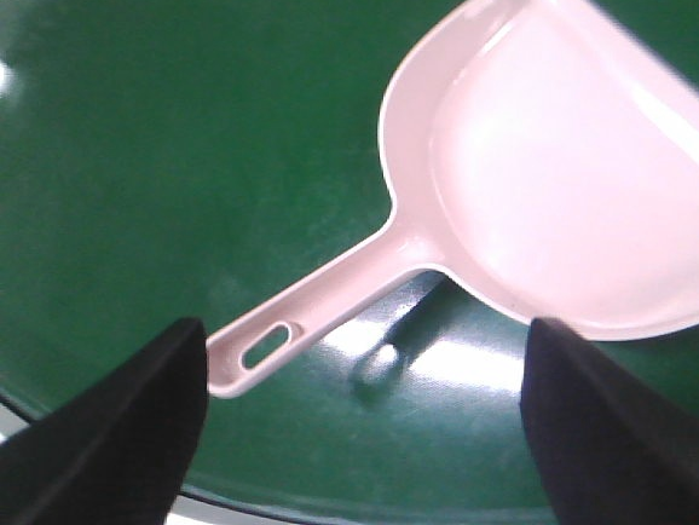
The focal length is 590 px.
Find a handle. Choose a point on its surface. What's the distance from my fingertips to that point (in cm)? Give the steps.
Where the fingertips would meet: at (371, 356), depth ≈ 12.0 cm
Handle: at (305, 312), depth ≈ 29.6 cm
Forward = object depth - fingertip depth = 29.6 - 12.0 = 17.6 cm
Right of the fingertips ≈ -3.2 cm
Down from the fingertips ≈ 2.2 cm
Total distance = √(forward² + right² + down²) = √(17.6² + (-3.2)² + 2.2²) = 18.0 cm
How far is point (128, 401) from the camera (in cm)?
8.4
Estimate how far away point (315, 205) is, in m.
0.402
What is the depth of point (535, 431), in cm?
11.6
